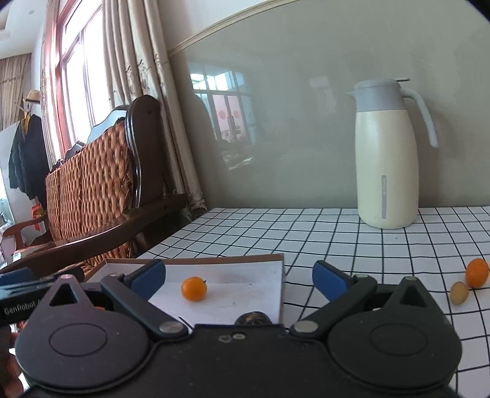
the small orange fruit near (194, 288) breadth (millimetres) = 37
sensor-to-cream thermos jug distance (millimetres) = 323
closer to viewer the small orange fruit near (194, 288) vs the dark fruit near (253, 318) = dark fruit
